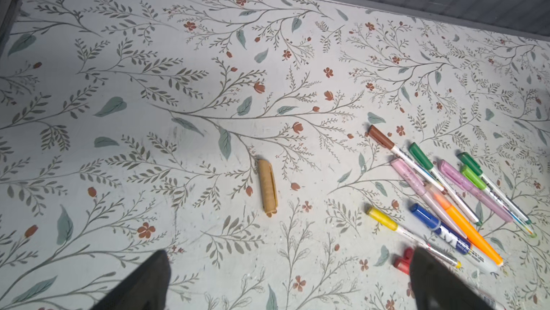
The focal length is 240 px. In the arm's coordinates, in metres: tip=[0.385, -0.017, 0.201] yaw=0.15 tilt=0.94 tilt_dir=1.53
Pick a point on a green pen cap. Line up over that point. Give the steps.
Green pen cap: at (414, 149)
Where the gripper would land: (240, 255)
Offset right in the image ~ 0.249 m
Offset up in the image ~ 0.131 m
Image right, in the arm's axes = (cos(yaw), sin(yaw)) = (cos(0.15), sin(0.15)) = (0.989, 0.149)
Image up, in the arm's axes = (-sin(yaw), cos(yaw)) = (-0.149, 0.989)
Move = offset right * image right + offset up * image up = 0.249 * (0.989, 0.149) + 0.131 * (-0.149, 0.989) = (0.227, 0.167) m
Target = tip + move = (0.385, -0.017) + (0.227, 0.167) = (0.612, 0.150) m
Length of the move = sqrt(0.227**2 + 0.167**2) = 0.282 m
Lined up already (within 0.02 m)? 0.282 >= 0.02, so no
